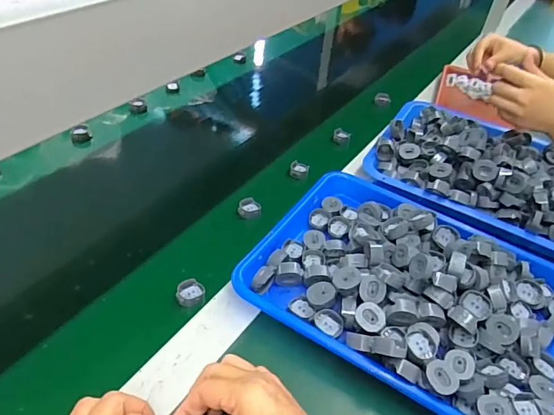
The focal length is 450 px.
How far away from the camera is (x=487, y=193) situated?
1.828 ft

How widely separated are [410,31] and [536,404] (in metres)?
1.965

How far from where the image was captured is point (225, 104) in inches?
51.15

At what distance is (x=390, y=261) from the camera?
46.9cm

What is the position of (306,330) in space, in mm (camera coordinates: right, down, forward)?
(27, 115, 421)

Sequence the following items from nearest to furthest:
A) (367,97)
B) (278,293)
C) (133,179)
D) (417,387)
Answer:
1. (417,387)
2. (278,293)
3. (367,97)
4. (133,179)

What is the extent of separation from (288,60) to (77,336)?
3.770 feet

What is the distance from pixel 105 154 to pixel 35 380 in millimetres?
544

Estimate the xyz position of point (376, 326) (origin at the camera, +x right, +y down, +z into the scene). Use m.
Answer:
(0.092, 0.110, 0.418)

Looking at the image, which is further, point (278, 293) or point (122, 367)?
point (278, 293)

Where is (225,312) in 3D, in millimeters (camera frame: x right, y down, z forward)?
(-52, 107, 458)

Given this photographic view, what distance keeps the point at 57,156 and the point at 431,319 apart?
0.652m

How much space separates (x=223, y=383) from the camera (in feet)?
1.070

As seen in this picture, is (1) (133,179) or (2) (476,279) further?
(1) (133,179)

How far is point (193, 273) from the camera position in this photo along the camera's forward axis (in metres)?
0.508

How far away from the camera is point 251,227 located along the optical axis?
570 millimetres

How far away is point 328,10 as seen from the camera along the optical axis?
1.313m

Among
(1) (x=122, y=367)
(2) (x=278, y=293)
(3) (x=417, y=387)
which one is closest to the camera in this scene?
(3) (x=417, y=387)

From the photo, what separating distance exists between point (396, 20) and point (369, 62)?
57.8cm

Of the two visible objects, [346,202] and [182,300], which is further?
[346,202]

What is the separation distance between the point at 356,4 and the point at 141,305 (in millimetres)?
1228

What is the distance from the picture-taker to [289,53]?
1383 mm

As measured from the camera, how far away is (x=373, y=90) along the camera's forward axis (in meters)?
0.852
